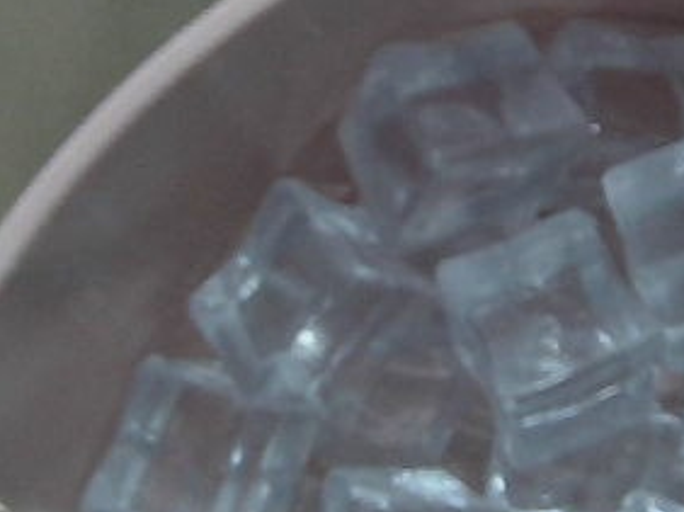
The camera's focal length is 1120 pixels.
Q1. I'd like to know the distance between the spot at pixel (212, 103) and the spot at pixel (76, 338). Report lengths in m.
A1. about 0.035 m

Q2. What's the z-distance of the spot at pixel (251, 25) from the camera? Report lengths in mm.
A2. about 114 mm

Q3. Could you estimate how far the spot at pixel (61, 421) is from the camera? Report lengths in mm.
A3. about 144 mm

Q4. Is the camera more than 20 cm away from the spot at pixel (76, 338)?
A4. no

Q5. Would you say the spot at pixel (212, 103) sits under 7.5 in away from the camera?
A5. yes

